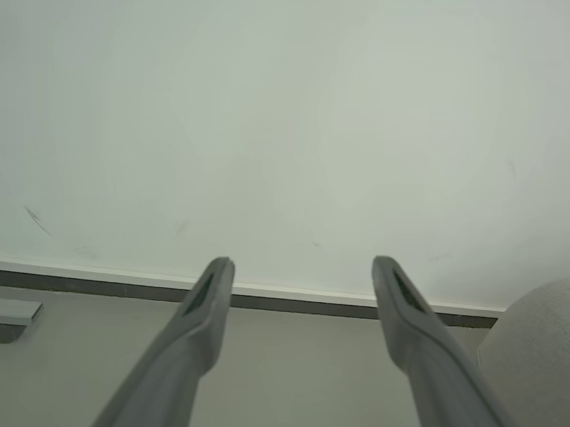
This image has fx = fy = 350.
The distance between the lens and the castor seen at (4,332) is 57.8 centimeters.
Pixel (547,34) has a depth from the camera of 56.5 centimeters.
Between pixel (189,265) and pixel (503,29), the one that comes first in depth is pixel (503,29).
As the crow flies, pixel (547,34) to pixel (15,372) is 105.4 centimeters.
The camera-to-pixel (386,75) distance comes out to 58.2 centimeters.
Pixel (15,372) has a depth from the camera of 55.1 centimeters.
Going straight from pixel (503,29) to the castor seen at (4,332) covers 98.3 centimeters.
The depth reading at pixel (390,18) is 54.5 centimeters.
